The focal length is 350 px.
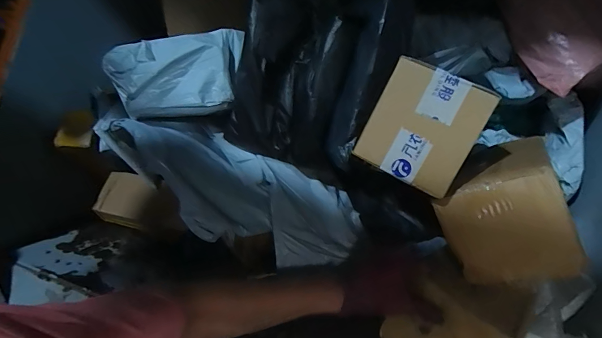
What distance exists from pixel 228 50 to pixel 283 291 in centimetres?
40.5

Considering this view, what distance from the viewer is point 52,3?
29.75 inches

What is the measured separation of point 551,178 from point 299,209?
1.111 feet

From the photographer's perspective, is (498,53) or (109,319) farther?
(498,53)

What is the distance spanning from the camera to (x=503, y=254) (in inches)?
17.43

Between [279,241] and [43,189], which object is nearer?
[279,241]

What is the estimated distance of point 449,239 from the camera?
18.61 inches

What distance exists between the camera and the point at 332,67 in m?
0.528

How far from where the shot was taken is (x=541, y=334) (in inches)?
20.60

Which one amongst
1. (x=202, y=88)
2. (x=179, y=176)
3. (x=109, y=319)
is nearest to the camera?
(x=109, y=319)

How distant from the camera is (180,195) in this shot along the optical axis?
48.8 cm

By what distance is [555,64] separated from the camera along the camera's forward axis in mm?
532

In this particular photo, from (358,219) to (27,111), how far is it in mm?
654

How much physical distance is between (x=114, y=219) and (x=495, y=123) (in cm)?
82.6

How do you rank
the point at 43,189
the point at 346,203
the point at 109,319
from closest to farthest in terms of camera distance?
the point at 109,319
the point at 346,203
the point at 43,189

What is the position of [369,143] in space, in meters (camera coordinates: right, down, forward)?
(0.114, -0.043, 0.573)

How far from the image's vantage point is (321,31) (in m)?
0.567

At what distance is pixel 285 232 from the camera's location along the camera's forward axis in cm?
52.7

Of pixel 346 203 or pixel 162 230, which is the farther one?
pixel 162 230

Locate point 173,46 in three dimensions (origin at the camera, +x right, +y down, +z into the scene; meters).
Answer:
(-0.202, -0.195, 0.548)

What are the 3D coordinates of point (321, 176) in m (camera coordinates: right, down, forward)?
(0.039, 0.013, 0.649)

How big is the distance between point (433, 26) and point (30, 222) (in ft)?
2.878

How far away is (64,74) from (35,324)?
808mm
